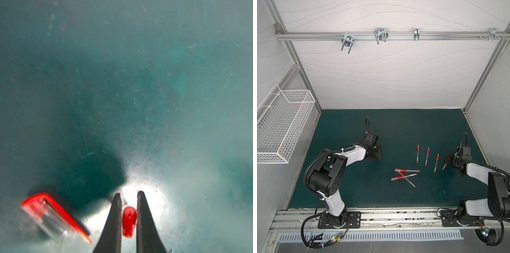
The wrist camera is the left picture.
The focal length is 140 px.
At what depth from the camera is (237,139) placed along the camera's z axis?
14.6 centimetres

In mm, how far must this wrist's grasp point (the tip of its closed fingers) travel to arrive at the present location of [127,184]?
15

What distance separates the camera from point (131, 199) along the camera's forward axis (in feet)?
0.368

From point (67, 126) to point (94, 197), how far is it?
0.051m

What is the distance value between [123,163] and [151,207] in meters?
0.044

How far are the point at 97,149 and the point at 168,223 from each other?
8.9 cm

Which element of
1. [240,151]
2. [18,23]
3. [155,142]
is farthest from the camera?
[240,151]

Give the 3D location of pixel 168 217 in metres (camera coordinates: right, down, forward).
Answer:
(0.037, 0.074, 0.125)

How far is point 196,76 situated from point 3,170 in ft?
0.505

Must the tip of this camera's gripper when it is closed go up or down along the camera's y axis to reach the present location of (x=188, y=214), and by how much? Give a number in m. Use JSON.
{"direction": "down", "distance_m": 0.028}

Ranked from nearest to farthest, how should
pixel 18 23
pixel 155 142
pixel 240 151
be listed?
pixel 18 23 → pixel 155 142 → pixel 240 151

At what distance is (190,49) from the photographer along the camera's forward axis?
0.119 m

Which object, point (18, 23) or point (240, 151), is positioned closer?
point (18, 23)

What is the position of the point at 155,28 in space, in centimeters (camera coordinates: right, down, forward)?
(2.2, -7.1, 10.7)

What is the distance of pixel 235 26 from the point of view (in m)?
0.133

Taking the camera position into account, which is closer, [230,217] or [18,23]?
[18,23]

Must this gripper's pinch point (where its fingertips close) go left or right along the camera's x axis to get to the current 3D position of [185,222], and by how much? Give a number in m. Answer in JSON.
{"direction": "right", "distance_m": 0.054}

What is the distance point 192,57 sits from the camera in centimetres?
12.0

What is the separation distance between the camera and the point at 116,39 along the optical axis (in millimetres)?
98

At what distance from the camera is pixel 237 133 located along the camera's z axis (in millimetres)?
145

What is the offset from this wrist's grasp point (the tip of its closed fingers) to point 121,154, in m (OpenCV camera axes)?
(-0.005, -0.028, 0.010)

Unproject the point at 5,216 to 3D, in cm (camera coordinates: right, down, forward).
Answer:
(-7.3, 5.0, 8.6)

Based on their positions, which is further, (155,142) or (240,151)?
(240,151)

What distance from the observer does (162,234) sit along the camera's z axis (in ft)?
0.409

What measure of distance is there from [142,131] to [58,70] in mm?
70

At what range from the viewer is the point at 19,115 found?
0.084 metres
